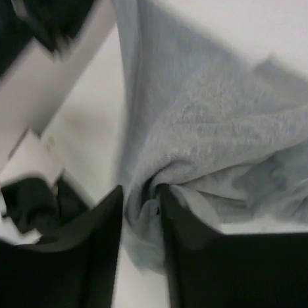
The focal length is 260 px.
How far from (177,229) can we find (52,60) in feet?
2.176

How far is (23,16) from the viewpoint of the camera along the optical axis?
8.79 inches

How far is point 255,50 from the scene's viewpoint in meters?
0.414

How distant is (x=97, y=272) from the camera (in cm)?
7.7

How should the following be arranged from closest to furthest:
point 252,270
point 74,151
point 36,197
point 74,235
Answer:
point 252,270 → point 74,235 → point 36,197 → point 74,151

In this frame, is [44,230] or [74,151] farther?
[74,151]

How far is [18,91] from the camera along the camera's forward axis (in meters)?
0.617

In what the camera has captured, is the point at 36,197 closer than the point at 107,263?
No

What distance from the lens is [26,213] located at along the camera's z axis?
367 mm

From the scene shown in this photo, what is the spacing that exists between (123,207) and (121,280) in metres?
0.322

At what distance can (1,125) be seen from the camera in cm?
62.6

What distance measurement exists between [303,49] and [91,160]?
40.6cm

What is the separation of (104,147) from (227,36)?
11.90 inches

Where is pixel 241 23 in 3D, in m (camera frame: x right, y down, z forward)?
(0.148, -0.222, 0.441)

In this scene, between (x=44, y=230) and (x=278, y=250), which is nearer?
(x=278, y=250)

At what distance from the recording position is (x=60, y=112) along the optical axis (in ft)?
2.018

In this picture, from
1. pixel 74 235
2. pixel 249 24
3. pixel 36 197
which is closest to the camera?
pixel 74 235

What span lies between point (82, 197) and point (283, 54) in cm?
42.2

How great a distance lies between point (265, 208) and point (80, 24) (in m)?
0.286

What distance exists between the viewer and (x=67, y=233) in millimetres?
80

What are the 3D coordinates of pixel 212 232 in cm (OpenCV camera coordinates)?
(1.8, 2.4, 7.9)

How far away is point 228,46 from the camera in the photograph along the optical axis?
439mm

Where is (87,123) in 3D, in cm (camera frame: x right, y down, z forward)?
(-14.4, -6.6, 55.7)
